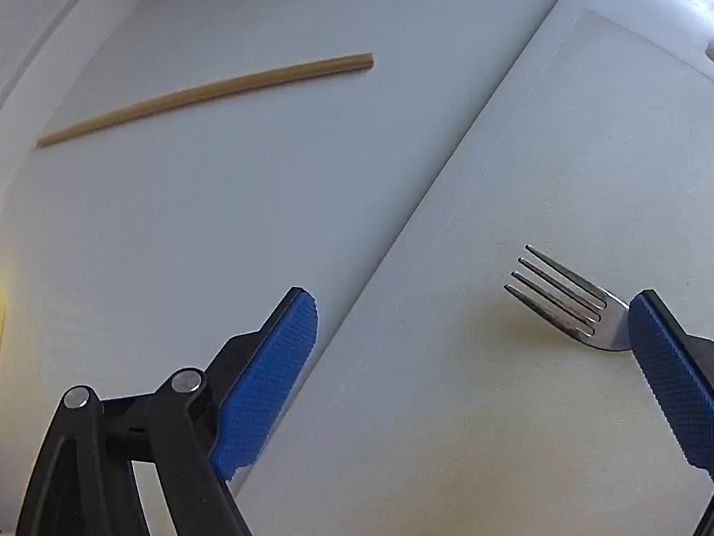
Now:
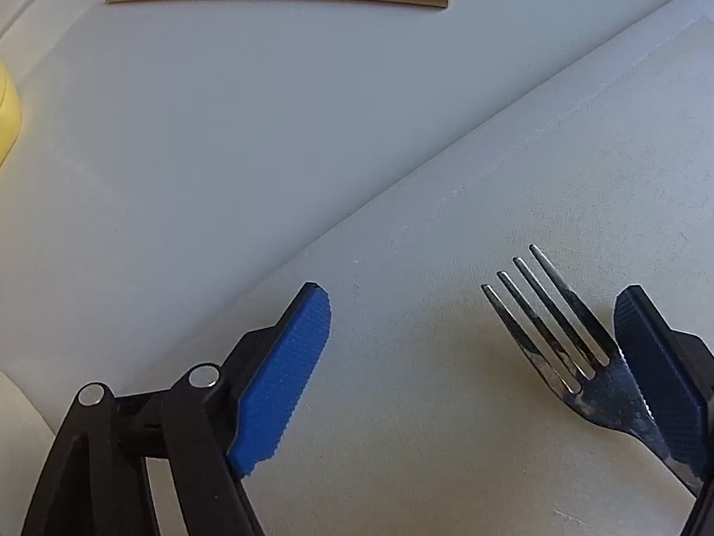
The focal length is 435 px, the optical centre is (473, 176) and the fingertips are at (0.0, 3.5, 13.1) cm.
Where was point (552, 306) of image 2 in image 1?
[554, 283]
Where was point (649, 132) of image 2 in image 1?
[571, 125]
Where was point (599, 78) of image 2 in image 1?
[520, 93]
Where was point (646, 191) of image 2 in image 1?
[585, 173]
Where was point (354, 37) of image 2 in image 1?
[301, 118]
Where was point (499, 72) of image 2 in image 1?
[437, 112]
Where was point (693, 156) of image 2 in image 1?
[610, 131]
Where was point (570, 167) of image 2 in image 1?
[524, 174]
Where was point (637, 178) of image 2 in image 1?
[575, 164]
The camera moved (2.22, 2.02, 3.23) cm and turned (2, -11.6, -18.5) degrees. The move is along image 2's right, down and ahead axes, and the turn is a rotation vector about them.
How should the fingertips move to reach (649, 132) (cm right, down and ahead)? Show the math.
In image 1: (571, 125)
Lens distortion: small
Without the rotation = (571, 125) rotated by (-2, 11.6, 18.5) degrees = (677, 188)
Disparity in y = 188 − 132 = 56 px
Pixels from centre = 188 − 176 = 12 px
Depth = (focal length × move down − pixels from centre × move ahead) ÷ disparity = (435 × 2.02 − 12 × 3.23) ÷ 56 = (878.7 − 38.76) ÷ 56 = 839.94 ÷ 56 = 15.0 cm
Right of the camera ≈ 6.5 cm
Down from the camera ≈ -1.6 cm
Offset = (right, down, depth) − fingertips = (6.5, -1.6, 15.0) − (0.0, 3.5, 13.1) = (6.5, -5.1, 1.9) cm
Between the fingers? no
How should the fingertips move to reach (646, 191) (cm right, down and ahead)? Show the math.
In image 1: (585, 173)
Lens distortion: small
Without the rotation = (585, 173) rotated by (-2, 11.6, 18.5) degrees = (676, 242)
Disparity in y = 242 − 191 = 51 px
Pixels from centre = 242 − 176 = 66 px
Depth = (focal length × move down − pixels from centre × move ahead) ÷ disparity = (435 × 2.02 − 66 × 3.23) ÷ 51 = (878.7 − 213.18) ÷ 51 = 665.52 ÷ 51 = 13.0 cm
Right of the camera ≈ 5.5 cm
Down from the camera ≈ 0.5 cm
Offset = (right, down, depth) − fingertips = (5.5, 0.5, 13.0) − (0.0, 3.5, 13.1) = (5.5, -3.0, -0.1) cm
Between the fingers? no
